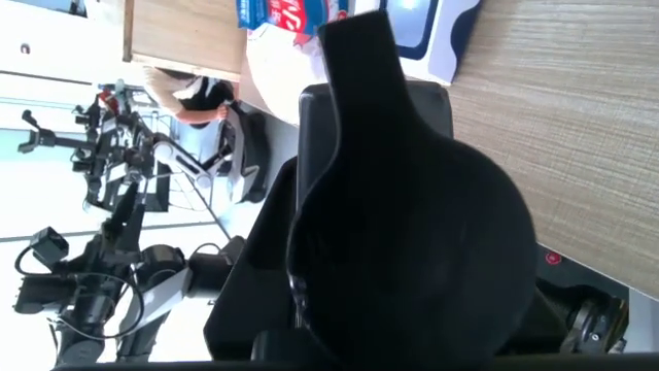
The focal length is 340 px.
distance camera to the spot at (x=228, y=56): 835 millimetres
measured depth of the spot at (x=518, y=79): 299 millimetres
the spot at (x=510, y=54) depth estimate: 305 millimetres
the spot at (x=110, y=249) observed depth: 522 millimetres
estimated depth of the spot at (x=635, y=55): 237 millimetres
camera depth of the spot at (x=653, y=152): 227 millimetres
